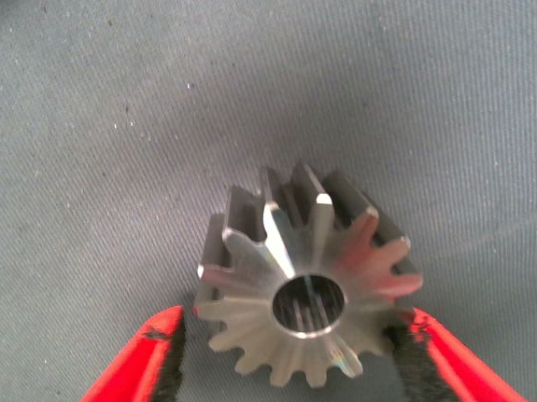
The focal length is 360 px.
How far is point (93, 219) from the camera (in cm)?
9.7
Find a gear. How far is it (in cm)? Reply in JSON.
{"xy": [304, 270], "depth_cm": 7.5}
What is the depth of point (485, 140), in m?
0.094
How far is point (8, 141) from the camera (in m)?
0.088
